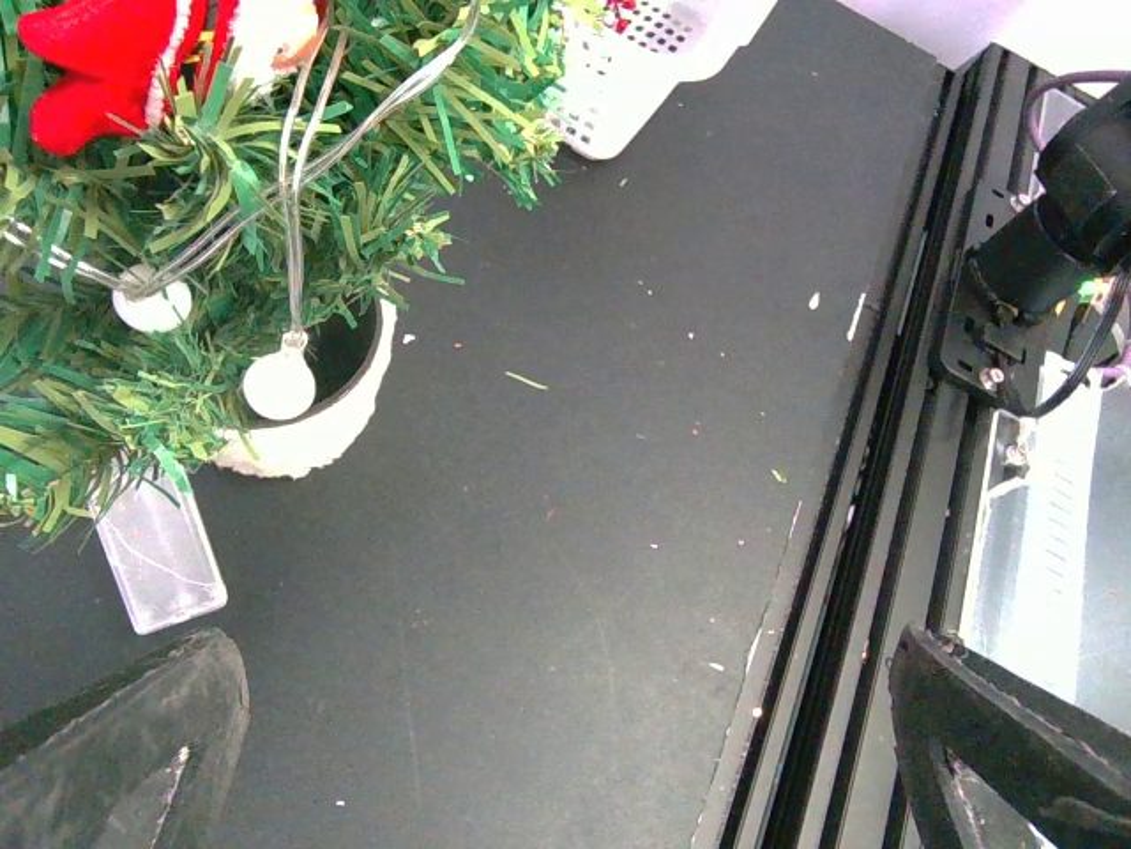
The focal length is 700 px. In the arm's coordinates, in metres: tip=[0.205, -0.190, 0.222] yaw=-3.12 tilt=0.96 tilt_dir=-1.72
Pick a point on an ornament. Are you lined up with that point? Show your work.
Ornament: pixel (115, 48)
Going straight down, the gripper lands at: (446, 751)
Offset right in the picture ≈ -0.079 m
Offset up in the picture ≈ 0.088 m
Picture right, in the arm's axes = (cos(yaw), sin(yaw)) = (cos(-3.12), sin(-3.12)) = (-1.000, -0.022)
Picture up, in the arm's axes = (-sin(yaw), cos(yaw)) = (0.022, -1.000)
Move = offset right × picture right + offset up × picture up = -0.079 × (-1.000, -0.022) + 0.088 × (0.022, -1.000) = (0.081, -0.086) m
Goal = tip + move = (0.205, -0.190) + (0.081, -0.086) = (0.286, -0.276) m
Distance to move = √(0.081² + (-0.086)²) = 0.118 m
Lined up (within 0.02 m)? 0.118 ≥ 0.02, so no
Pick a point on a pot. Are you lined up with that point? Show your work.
Pot: pixel (350, 358)
Going straight down, the gripper lands at: (446, 751)
Offset right in the picture ≈ -0.057 m
Offset up in the picture ≈ 0.138 m
Picture right, in the arm's axes = (cos(yaw), sin(yaw)) = (cos(-3.12), sin(-3.12)) = (-1.000, -0.022)
Picture up, in the arm's axes = (-sin(yaw), cos(yaw)) = (0.022, -1.000)
Move = offset right × picture right + offset up × picture up = -0.057 × (-1.000, -0.022) + 0.138 × (0.022, -1.000) = (0.060, -0.137) m
Goal = tip + move = (0.205, -0.190) + (0.060, -0.137) = (0.265, -0.327) m
Distance to move = √(0.060² + (-0.137)²) = 0.150 m
Lined up (within 0.02 m)? 0.150 ≥ 0.02, so no
